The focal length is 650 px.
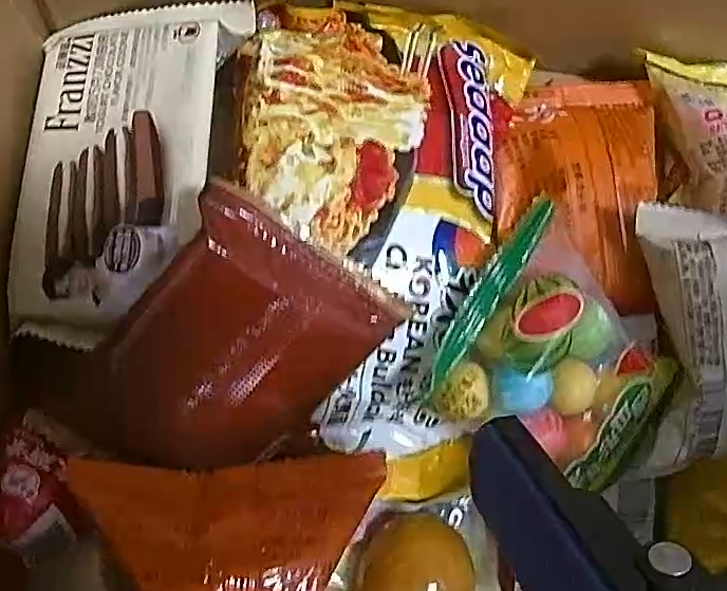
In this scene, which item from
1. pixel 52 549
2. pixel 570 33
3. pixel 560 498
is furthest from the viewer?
pixel 570 33

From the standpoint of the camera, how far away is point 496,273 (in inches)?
7.50

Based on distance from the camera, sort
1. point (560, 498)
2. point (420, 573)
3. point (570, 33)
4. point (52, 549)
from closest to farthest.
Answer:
point (560, 498)
point (52, 549)
point (420, 573)
point (570, 33)

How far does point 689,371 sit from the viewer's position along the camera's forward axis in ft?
0.629

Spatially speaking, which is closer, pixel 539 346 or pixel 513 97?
pixel 539 346

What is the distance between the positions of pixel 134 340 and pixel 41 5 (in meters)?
0.120

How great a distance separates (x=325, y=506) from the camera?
0.168 metres

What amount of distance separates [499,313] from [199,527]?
10.1 cm

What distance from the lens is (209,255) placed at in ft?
0.506

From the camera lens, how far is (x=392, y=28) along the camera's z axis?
0.207 meters

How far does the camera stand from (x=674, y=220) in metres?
0.201

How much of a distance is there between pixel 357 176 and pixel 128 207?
0.221 feet

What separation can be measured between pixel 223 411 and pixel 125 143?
0.272ft

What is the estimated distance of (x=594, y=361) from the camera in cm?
18.5

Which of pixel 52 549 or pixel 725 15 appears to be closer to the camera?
pixel 52 549

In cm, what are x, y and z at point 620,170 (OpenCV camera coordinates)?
(9.7, -4.3, 22.6)

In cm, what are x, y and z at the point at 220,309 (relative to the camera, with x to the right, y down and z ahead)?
(-3.5, 0.4, 15.7)

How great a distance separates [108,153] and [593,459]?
0.569 feet

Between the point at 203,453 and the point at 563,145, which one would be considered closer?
the point at 203,453

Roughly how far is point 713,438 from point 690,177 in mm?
100

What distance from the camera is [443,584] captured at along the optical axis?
0.194 m

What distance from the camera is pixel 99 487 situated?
0.512 ft

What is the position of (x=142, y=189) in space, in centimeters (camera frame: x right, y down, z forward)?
(-6.2, -3.0, 17.4)
